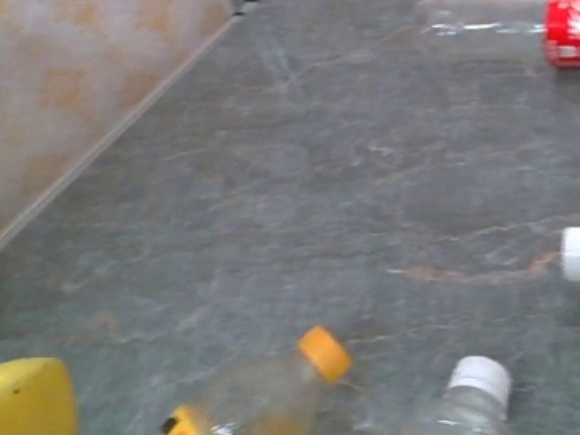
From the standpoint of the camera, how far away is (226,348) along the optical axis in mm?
434

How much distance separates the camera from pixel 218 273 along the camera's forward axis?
1.583ft

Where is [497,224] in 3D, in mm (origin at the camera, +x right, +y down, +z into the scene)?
(138, 5, 408)

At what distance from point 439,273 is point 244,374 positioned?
0.138 meters

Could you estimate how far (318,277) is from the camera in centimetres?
44.1

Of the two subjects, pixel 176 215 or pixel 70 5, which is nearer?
pixel 176 215

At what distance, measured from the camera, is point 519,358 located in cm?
34.6

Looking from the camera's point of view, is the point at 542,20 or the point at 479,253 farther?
the point at 542,20

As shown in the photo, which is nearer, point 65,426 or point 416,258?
point 65,426

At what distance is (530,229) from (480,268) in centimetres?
4.3

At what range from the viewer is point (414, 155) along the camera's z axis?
0.480m

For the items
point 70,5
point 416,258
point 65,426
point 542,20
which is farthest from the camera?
point 70,5

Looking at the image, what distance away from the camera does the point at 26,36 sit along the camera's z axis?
2.186ft

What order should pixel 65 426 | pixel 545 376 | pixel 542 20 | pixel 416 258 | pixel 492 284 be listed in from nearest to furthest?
pixel 65 426 < pixel 545 376 < pixel 492 284 < pixel 416 258 < pixel 542 20

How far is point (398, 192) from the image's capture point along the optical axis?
1.513 feet

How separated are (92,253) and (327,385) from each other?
0.908 ft

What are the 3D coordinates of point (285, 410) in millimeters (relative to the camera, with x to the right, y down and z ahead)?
(-1, 98, 340)

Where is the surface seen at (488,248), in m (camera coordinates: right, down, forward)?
(0.129, 0.021, 0.398)

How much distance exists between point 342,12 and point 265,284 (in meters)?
0.347

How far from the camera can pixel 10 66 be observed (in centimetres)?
66.6

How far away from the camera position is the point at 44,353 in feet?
1.636

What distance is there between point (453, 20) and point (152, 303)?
327 mm

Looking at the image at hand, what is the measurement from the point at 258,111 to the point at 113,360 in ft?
0.829
